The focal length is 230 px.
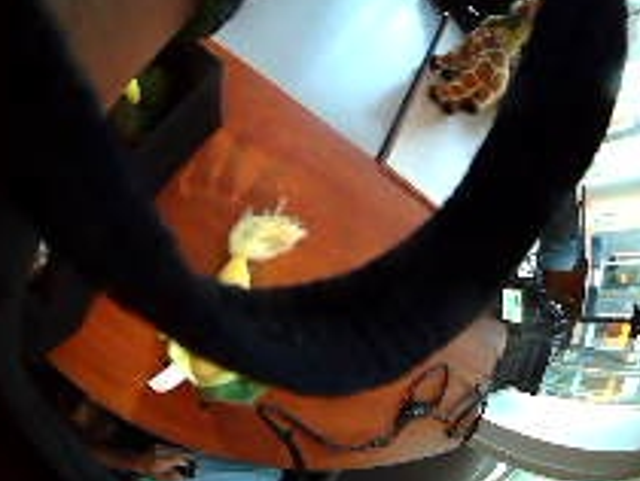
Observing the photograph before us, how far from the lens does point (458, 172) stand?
463mm

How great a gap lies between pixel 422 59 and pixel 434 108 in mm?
170

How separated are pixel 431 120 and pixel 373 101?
0.489 feet

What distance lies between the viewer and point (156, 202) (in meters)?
0.272

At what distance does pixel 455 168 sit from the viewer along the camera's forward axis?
1.502 ft

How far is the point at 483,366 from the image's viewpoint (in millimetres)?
574

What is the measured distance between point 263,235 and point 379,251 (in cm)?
20.2

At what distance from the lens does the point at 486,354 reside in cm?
57.5

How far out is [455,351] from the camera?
507 millimetres

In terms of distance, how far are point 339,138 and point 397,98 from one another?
19.2 centimetres

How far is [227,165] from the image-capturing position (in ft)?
0.985

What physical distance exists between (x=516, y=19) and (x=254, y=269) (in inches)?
26.46

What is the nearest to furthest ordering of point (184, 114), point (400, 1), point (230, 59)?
1. point (184, 114)
2. point (230, 59)
3. point (400, 1)

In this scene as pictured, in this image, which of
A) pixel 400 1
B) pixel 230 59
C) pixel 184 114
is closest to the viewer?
pixel 184 114

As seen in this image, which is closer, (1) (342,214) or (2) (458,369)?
(1) (342,214)

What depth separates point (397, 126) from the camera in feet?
1.322

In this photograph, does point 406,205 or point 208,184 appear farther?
point 406,205

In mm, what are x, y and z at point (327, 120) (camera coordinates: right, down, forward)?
(8, -204, 357)

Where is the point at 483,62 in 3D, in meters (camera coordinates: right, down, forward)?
(0.308, -0.331, 0.279)

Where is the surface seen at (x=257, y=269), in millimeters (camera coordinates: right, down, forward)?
(-87, 42, 324)

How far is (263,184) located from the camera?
0.320m

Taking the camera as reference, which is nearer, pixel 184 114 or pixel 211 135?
pixel 184 114

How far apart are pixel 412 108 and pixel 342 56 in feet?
0.608
